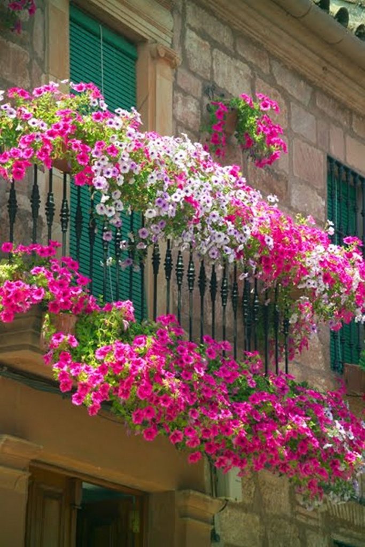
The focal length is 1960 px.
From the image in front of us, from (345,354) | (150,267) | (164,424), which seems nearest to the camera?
(164,424)

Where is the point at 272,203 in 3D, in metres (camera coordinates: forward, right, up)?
(13.33, 0.61, 0.48)

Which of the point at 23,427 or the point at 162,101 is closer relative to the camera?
the point at 23,427

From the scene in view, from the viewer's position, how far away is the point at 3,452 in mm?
10543

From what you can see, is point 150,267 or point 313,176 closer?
point 150,267

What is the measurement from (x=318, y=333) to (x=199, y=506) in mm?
2397

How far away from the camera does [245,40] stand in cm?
1428

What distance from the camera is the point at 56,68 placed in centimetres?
1198

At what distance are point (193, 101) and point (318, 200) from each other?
5.70 feet

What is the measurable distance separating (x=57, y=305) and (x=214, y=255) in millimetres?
1606

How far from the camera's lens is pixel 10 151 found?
1053 centimetres

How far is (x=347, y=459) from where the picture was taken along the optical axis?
38.6 ft

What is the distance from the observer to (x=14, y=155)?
1050cm

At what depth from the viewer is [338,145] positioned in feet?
50.4

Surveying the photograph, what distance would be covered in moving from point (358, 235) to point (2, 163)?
5.35 meters

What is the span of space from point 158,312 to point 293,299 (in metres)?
0.90

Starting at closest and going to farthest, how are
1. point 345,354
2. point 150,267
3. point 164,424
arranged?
point 164,424
point 150,267
point 345,354

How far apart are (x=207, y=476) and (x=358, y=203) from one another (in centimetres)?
369

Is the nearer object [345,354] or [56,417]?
[56,417]

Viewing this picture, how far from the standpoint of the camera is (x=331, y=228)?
42.4 feet

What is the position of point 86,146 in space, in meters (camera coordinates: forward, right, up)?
(10.72, -0.53, 0.69)

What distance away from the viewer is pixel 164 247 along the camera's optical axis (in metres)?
12.5

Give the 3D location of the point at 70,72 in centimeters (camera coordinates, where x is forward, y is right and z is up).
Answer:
(1230, -70, 126)
